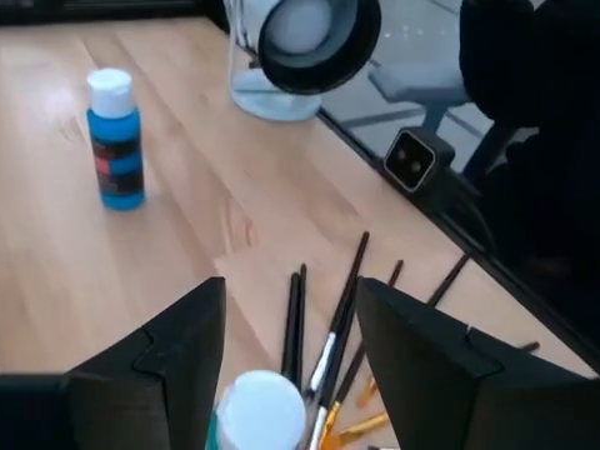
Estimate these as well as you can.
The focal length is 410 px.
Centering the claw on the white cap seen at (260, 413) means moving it 0.009 metres left and 0.037 metres down.
